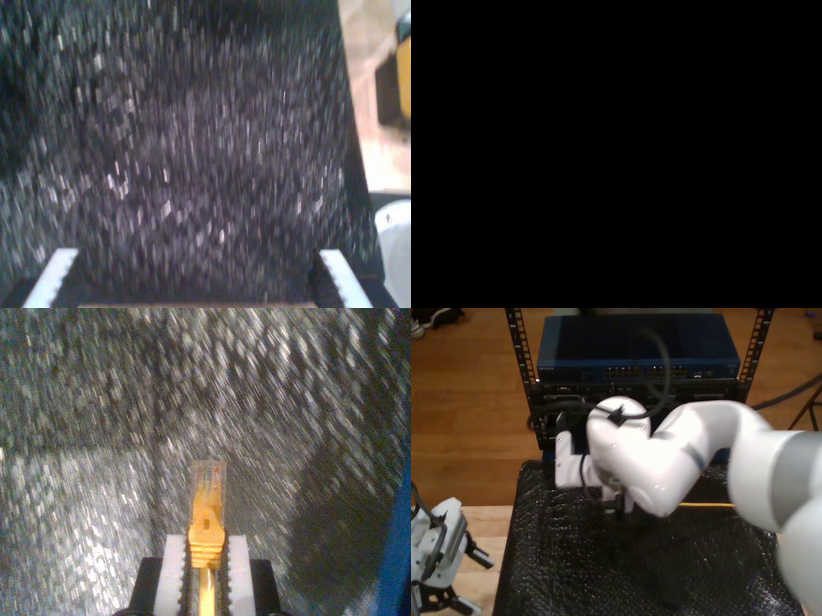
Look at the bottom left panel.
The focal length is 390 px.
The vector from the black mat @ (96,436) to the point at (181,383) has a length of 0.054 meters.
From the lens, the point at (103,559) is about 0.241 meters away.
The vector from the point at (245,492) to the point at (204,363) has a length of 0.091 meters.
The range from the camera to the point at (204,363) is 0.213 meters.
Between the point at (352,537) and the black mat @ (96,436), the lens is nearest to the black mat @ (96,436).
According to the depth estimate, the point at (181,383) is 0.214 meters from the camera.
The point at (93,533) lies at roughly 0.233 meters from the camera.
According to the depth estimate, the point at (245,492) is 0.258 meters from the camera.
